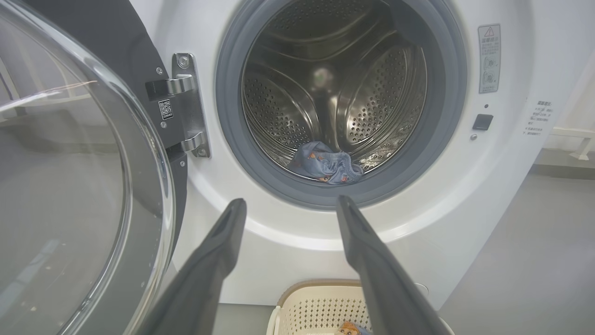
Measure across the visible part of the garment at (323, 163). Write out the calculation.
Real size ≈ 13.4 cm
Opposite edges: (296, 152), (359, 179)
Size in pixels = √((359 − 296)² + (179 − 152)²) = 69 px
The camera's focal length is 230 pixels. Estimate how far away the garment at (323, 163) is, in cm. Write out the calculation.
Depth = focal length × real size / size in pixels = 230 × 13.4 / 69 = 44.7 cm
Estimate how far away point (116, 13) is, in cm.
19.3
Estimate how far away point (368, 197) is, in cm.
38.4
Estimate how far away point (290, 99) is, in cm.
66.4
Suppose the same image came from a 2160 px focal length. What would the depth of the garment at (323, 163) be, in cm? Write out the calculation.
Depth = focal length × real size / size in pixels = 2160 × 13.4 / 69 = 419.5 cm
